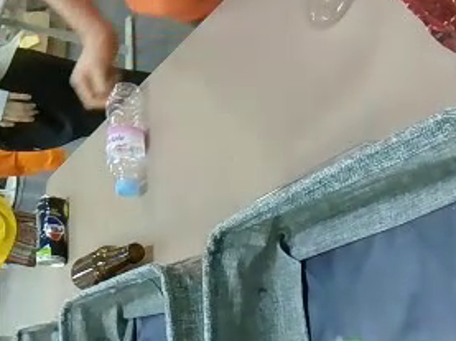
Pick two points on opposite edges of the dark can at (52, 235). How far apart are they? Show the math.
True size: about 13.7 cm
Opposite edges: (52, 196), (52, 266)
Size in the image = 266 - 196 = 70 px
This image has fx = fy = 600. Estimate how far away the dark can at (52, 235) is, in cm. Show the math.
Depth = focal length * true size / size in the image = 600 * 13.7 / 70 = 117.4 cm
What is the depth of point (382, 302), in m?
0.416
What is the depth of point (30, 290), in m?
2.497
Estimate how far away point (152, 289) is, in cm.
67.1
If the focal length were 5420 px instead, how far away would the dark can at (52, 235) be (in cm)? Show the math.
Depth = focal length * true size / size in the image = 5420 * 13.7 / 70 = 1060.8 cm
